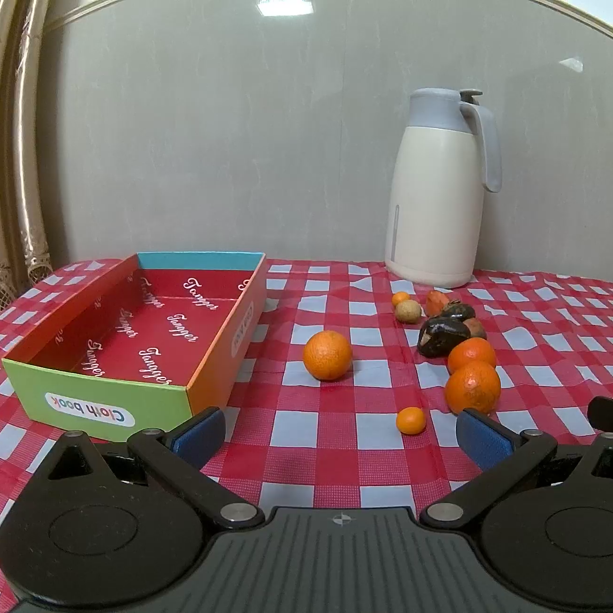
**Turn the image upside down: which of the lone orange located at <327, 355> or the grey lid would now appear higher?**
The lone orange.

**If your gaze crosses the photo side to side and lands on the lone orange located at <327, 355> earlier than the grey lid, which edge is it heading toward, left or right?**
Right.

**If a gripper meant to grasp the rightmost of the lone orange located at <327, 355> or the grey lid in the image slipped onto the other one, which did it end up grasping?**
The lone orange.

